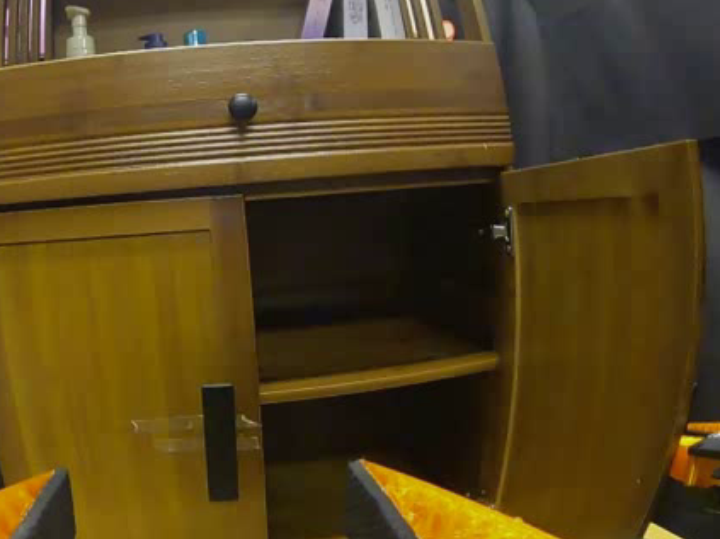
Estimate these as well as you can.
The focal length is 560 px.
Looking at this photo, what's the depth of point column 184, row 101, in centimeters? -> Looks like 45.0 centimeters.
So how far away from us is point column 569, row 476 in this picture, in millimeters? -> The depth is 471 millimeters.
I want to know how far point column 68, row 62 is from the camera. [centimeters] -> I'd estimate 41.8 centimeters.
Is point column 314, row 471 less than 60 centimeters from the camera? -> nope
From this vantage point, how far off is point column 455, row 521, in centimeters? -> 12.1 centimeters.
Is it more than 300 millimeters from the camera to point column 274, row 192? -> yep
